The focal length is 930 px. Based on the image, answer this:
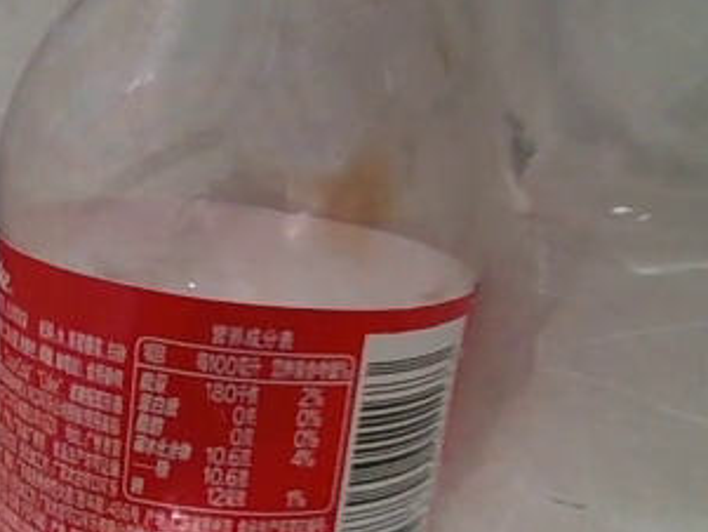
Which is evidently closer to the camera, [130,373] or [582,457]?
[130,373]

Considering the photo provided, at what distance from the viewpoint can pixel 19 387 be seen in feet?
0.341

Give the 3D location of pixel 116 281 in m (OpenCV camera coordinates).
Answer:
(-0.025, 0.002, 0.096)

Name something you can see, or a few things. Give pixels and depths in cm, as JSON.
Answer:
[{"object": "red-labelled bottle", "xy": [231, 436], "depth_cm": 9.7}]

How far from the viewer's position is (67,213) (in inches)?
4.05

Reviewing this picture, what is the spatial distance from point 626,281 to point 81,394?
0.256 ft

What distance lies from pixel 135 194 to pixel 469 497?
7.7 cm

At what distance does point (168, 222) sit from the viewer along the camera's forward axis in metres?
0.099

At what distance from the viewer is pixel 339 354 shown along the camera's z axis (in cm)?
9.8

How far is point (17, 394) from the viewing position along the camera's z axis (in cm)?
10.5

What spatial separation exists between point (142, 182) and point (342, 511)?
0.043 meters

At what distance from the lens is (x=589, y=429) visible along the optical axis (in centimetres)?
13.9

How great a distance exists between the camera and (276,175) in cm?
10.5

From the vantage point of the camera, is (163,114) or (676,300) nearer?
(163,114)

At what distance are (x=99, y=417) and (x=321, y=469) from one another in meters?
0.025

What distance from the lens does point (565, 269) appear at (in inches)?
5.41

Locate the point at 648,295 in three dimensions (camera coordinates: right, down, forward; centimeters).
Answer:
(4.1, 0.4, 13.3)
